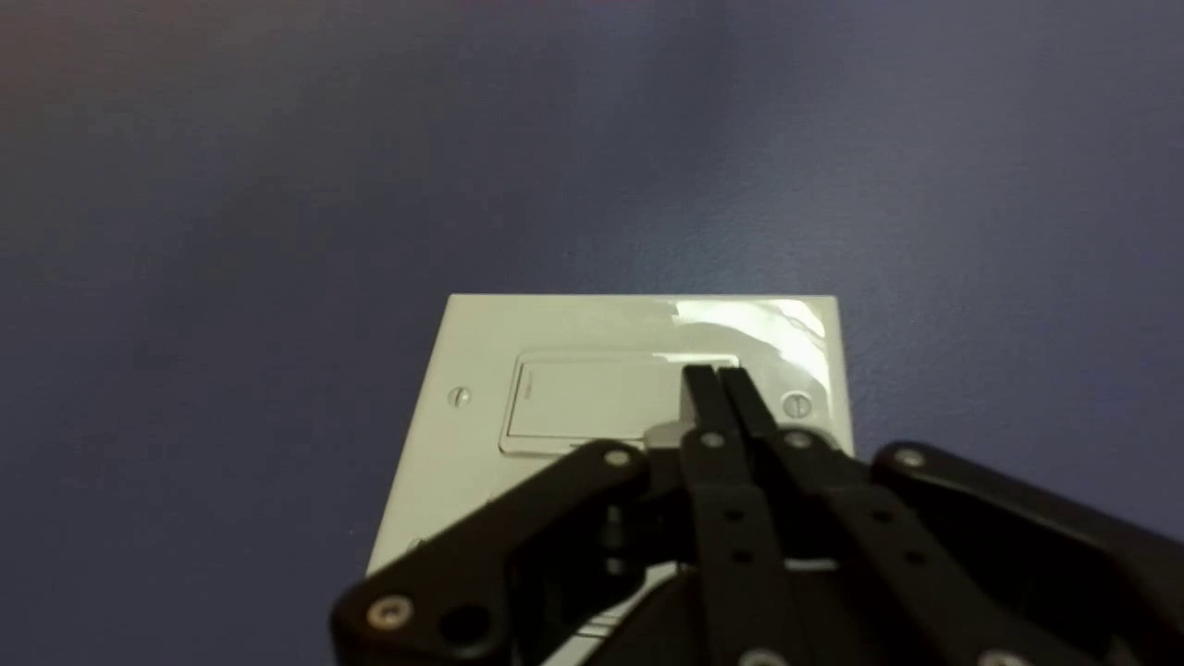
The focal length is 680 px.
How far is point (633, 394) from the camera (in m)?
0.19
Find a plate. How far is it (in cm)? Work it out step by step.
Pixel: (555, 324)
Endpoints: (406, 434), (839, 328)
Apparent span = sqrt((839 - 406)**2 + (434 - 328)**2) = 446 px
Real span ~ 12.9 cm
Distance from the camera = focal length * real span / apparent span = 680 * 12.9 / 446 = 19.7 cm
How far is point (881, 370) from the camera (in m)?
0.19
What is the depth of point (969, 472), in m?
0.12
